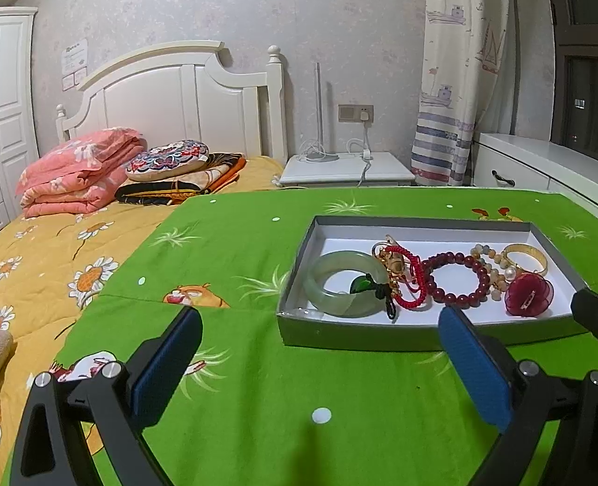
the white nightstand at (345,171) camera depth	43.9 in.
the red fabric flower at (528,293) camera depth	7.4 in.
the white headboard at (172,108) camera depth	50.8 in.
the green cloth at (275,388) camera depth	7.2 in.
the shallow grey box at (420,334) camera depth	7.3 in.
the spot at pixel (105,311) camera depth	10.0 in.
